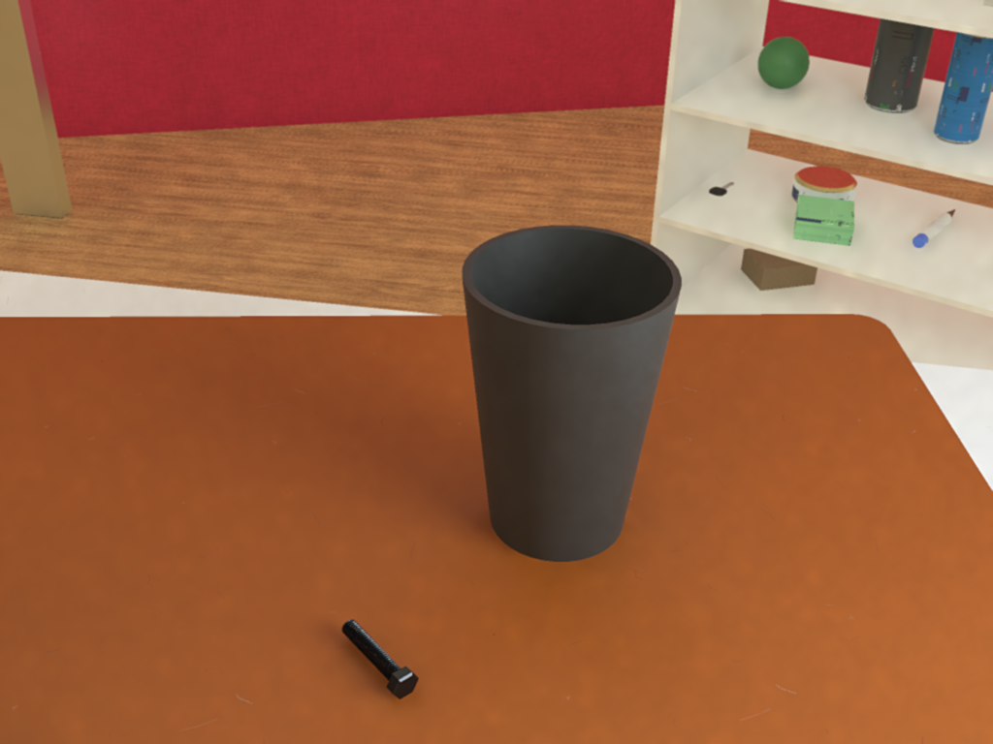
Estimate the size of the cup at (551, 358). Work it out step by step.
Actual span ~ 12.5 cm
Edges: (506, 544), (584, 227)
Span in pixels = sqrt((584 - 506)**2 + (544 - 227)**2) = 326 px
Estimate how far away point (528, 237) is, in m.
0.43
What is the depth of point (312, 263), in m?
2.12
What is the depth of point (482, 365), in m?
0.40
